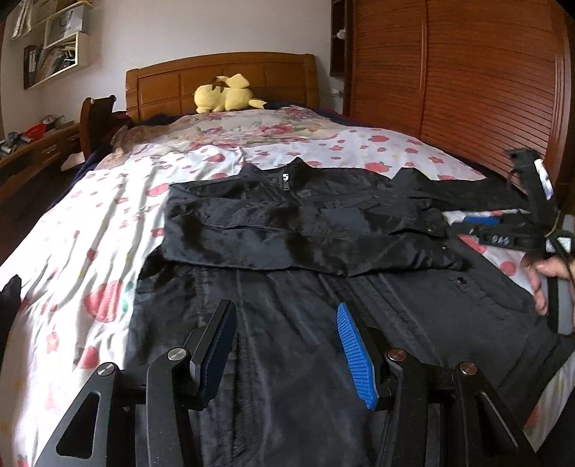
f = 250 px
I need to know: is point (356, 358) nearer the camera than point (131, 267) is? Return a boolean.
true

I want to know how far point (103, 145) is from the camera. Reply in plain English.
Approximately 971 millimetres.

Check which of point (321, 374) and point (202, 357) is farther from the camera. Reply in plain English.
Point (321, 374) is further.

Check whether the distance from the camera to point (361, 229) is below 600 millimetres. Return a boolean.
true

What distance separates point (361, 229) from point (202, 357)? Reply in plain English.
Approximately 371 millimetres.

What's the distance to point (304, 262) from the camera position? Reply in plain English.
Point (304, 262) sits about 334 millimetres away.

How far are point (131, 267) and point (356, 358) from each other? Reply in plain English.
Looks like 360 millimetres.

